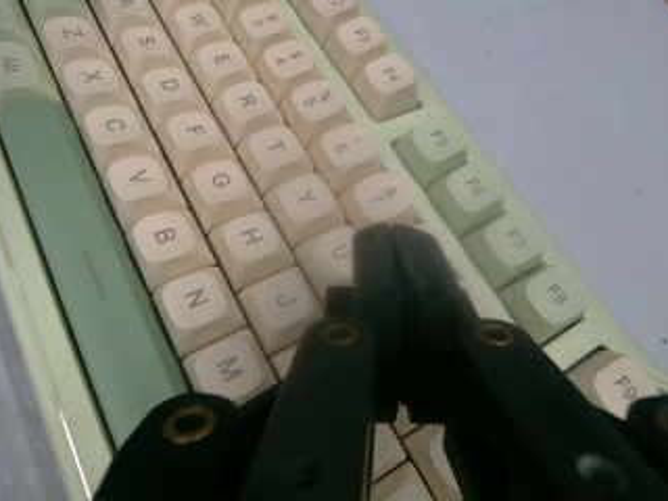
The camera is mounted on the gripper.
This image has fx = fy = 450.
Depth to the point at x=487, y=387, please. Answer in a sentence.
The distance between the lens and the point at x=487, y=387 is 2.4 in.
Roughly how far is the point at x=602, y=134 from the point at x=487, y=387 in the actual scene? Answer in a sentence.
The distance separating the point at x=602, y=134 and the point at x=487, y=387 is roughly 8.0 in.
What's the range from the camera to the point at x=602, y=134? Answer in a sentence.
From where the picture was taken, the point at x=602, y=134 is about 8.5 in away.
How far off is the point at x=153, y=84 from whoever took this picture? Answer in a sentence.
Measured from the camera, the point at x=153, y=84 is 5.4 in away.
Figure out the depth difference between the point at x=499, y=55 and the closer point at x=568, y=362
Answer in a sentence.
Depth-wise, the point at x=499, y=55 exceeds the point at x=568, y=362 by 4.2 in.
How far is the point at x=40, y=447 from where the picture was taken? Answer in a sentence.
The distance from the camera to the point at x=40, y=447 comes out to 4.5 in.
